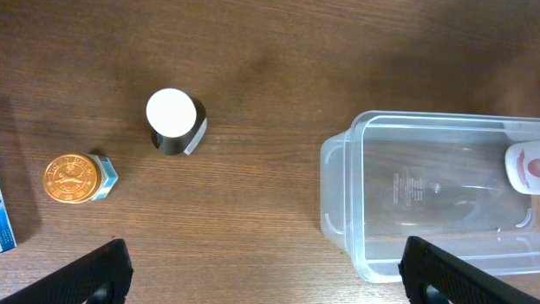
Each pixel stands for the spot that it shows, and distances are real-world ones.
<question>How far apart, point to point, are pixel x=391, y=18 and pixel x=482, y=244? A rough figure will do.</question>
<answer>30 centimeters or so.</answer>
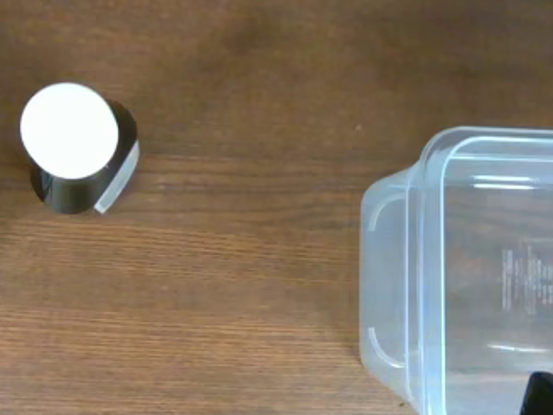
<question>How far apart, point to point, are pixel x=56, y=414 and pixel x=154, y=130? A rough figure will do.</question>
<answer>15 centimeters or so.</answer>
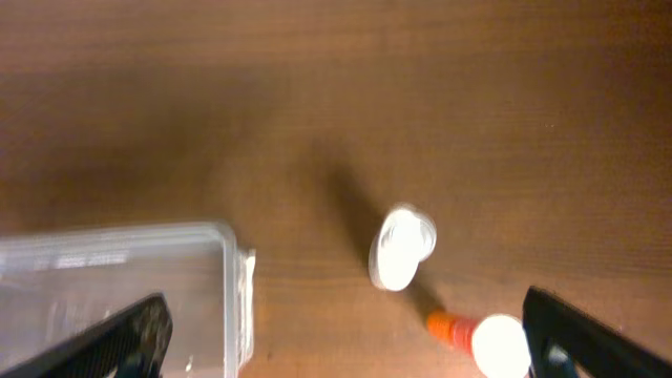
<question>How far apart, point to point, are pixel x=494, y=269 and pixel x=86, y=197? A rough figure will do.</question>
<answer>45 centimeters or so.</answer>
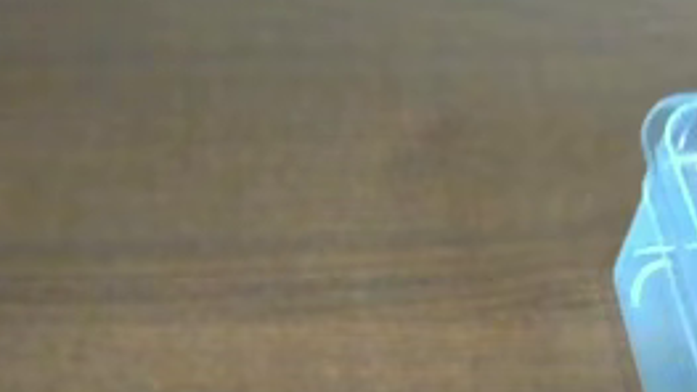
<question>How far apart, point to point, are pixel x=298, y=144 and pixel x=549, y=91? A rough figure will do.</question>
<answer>14 centimeters or so.</answer>
